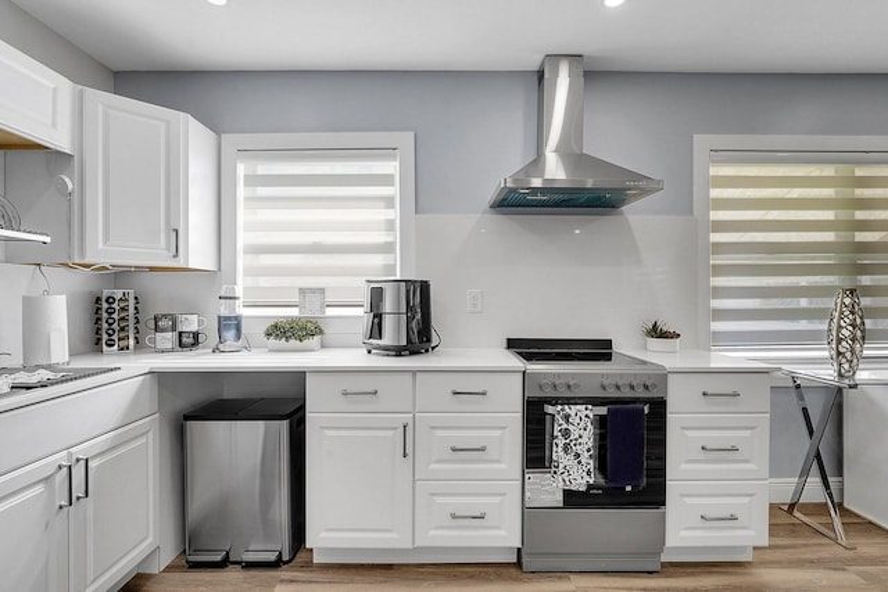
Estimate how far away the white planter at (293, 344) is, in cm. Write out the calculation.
Endpoints: (266, 345), (321, 342)
True size ≈ 27.8 cm
Size in the image = sqrt((321 - 266)^2 + (345 - 342)^2) = 55 px
Focal length ≈ 510 px
Distance = focal length * true size / size in the image = 510 * 27.8 / 55 = 257.8 cm
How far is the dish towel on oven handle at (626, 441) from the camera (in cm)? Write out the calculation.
Endpoints: (626, 404), (626, 487)
True size ≈ 33.3 cm
Size in the image = 487 - 404 = 83 px
Distance = focal length * true size / size in the image = 510 * 33.3 / 83 = 204.6 cm
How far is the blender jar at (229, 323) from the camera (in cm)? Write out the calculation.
Endpoints: (231, 285), (231, 352)
True size ≈ 34.3 cm
Size in the image = 352 - 285 = 67 px
Distance = focal length * true size / size in the image = 510 * 34.3 / 67 = 261.1 cm
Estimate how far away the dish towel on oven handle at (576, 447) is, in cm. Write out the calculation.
Endpoints: (573, 404), (573, 490)
True size ≈ 34.9 cm
Size in the image = 490 - 404 = 86 px
Distance = focal length * true size / size in the image = 510 * 34.9 / 86 = 207.0 cm
